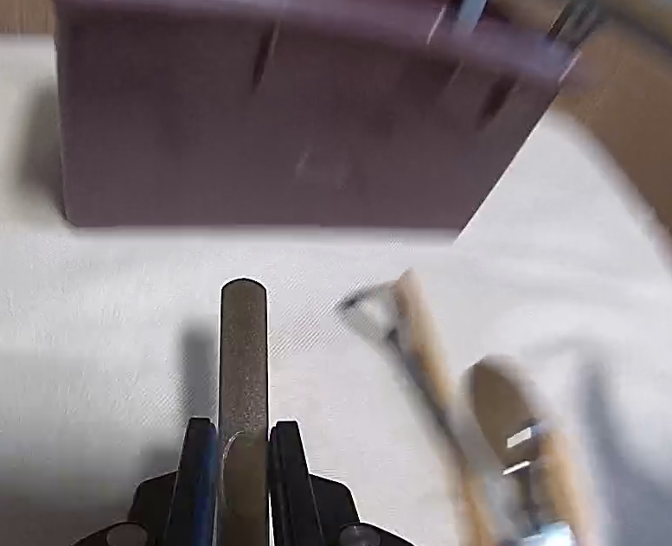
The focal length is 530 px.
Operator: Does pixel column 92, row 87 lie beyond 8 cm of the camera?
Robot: yes
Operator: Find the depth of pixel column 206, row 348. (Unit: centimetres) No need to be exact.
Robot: Looks like 17 cm.
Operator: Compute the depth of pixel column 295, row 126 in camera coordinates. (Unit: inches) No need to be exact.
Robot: I'd say 7 in.
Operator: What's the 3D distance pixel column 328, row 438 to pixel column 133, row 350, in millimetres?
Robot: Close to 68 mm.
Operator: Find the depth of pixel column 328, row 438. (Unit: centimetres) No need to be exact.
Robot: Maybe 16 cm.
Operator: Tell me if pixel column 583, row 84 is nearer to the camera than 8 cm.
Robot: no
